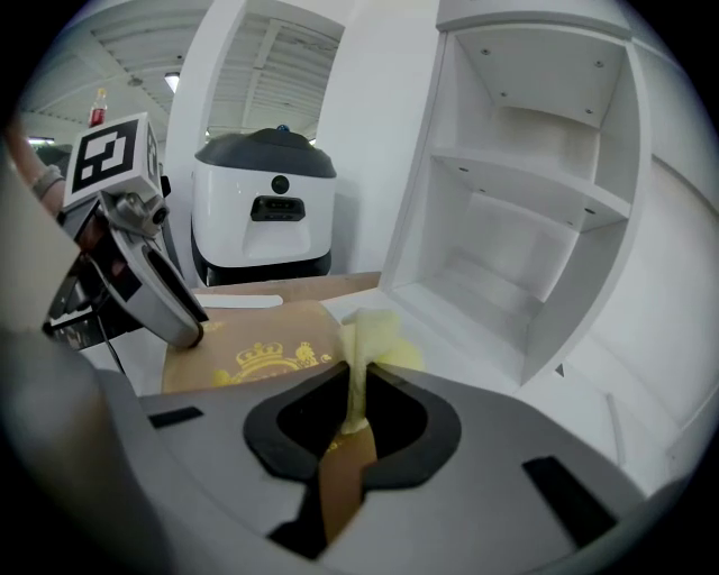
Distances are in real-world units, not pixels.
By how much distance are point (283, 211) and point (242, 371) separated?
0.485 metres

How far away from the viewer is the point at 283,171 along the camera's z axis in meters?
0.412

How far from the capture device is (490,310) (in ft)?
1.029

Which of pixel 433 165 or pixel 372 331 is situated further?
pixel 433 165

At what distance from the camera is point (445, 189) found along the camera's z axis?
0.257 metres

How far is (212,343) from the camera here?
108mm

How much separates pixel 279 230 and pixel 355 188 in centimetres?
43.2

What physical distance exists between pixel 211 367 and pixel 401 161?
0.700 metres

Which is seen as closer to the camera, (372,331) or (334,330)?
(372,331)

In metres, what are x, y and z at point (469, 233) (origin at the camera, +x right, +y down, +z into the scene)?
(0.278, -0.124, 0.380)

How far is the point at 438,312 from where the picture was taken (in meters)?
0.283

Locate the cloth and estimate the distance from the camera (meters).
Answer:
(376,336), 0.104 meters

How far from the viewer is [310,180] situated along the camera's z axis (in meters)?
0.480

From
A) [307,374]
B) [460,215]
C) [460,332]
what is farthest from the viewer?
[460,215]

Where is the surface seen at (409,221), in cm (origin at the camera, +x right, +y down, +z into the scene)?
(7.9, -9.5, 25.5)

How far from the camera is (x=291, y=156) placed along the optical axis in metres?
0.406

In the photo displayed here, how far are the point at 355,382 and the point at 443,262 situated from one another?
390 mm

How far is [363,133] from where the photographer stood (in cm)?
63.1

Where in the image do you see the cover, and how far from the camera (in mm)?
(260, 350), 115 mm
